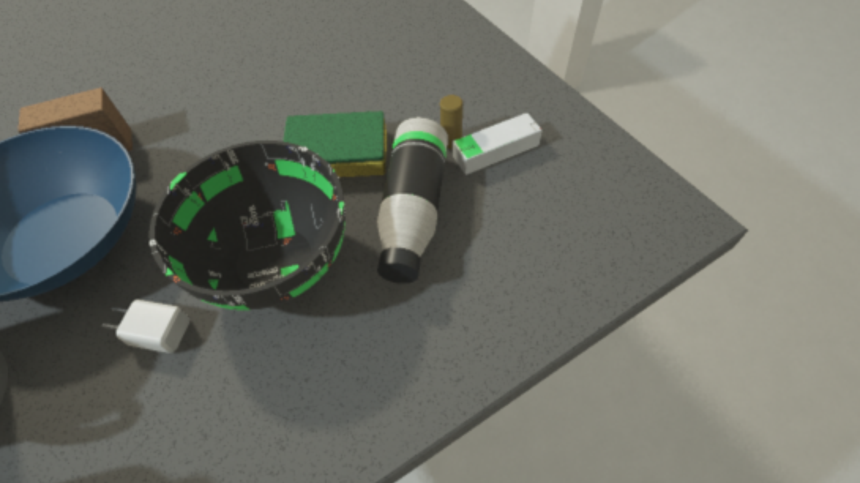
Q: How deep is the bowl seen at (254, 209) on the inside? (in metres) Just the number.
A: 0.063
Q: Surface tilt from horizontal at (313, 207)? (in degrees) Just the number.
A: 52
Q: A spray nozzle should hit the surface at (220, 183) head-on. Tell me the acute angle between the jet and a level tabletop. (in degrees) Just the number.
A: 17
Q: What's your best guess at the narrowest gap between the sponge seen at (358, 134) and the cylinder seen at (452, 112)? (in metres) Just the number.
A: 0.049
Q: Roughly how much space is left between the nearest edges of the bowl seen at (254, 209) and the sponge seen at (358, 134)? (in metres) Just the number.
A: 0.027
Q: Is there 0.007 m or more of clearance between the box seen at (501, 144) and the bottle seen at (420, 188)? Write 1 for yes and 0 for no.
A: 0
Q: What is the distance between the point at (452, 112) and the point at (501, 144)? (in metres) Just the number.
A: 0.050
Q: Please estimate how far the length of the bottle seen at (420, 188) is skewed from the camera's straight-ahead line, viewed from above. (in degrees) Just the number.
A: 9
